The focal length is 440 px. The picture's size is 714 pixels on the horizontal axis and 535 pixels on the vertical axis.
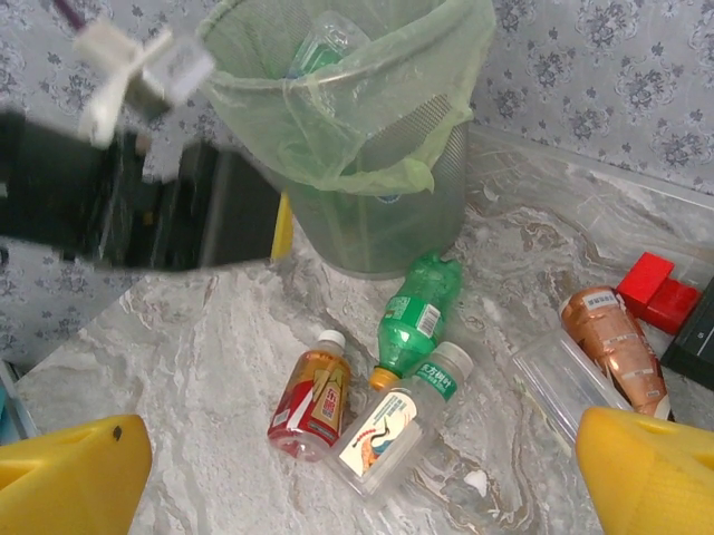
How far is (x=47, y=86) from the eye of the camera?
508 mm

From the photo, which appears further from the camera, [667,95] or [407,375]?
[667,95]

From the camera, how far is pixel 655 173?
556 millimetres

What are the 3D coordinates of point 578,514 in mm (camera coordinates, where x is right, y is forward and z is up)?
(181, 354, -203)

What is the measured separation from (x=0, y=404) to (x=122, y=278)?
0.223 metres

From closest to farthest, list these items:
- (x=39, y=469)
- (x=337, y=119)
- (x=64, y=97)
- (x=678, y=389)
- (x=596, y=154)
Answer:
(x=39, y=469) → (x=337, y=119) → (x=678, y=389) → (x=64, y=97) → (x=596, y=154)

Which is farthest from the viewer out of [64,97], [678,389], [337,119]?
[64,97]

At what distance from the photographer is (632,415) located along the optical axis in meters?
0.084

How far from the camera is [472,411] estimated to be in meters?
0.423

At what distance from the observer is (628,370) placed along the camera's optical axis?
362 millimetres

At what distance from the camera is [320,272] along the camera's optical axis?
0.572 meters

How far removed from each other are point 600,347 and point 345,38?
361mm

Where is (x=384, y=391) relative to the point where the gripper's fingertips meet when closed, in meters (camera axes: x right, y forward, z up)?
(0.023, 0.307, -0.078)

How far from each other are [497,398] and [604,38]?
0.420 meters

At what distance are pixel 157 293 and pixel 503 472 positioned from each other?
49.7 centimetres

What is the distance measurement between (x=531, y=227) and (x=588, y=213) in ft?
0.231

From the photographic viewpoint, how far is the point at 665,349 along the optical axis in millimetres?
416

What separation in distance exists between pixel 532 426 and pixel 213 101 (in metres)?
0.402

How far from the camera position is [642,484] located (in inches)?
2.89

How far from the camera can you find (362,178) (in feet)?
1.223

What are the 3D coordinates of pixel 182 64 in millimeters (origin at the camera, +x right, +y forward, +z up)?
(-93, 229, 108)

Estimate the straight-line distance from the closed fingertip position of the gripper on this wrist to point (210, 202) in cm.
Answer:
14.0

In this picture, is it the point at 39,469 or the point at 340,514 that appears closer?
the point at 39,469

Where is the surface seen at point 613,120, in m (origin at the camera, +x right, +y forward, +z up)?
(0.324, 0.549, 0.187)

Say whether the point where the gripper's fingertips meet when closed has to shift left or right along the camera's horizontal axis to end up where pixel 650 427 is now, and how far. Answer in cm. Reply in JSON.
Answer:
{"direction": "right", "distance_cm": 5.3}

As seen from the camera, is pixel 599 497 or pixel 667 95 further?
pixel 667 95

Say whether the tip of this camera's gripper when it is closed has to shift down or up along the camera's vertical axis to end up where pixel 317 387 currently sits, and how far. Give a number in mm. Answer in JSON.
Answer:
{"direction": "down", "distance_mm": 77}
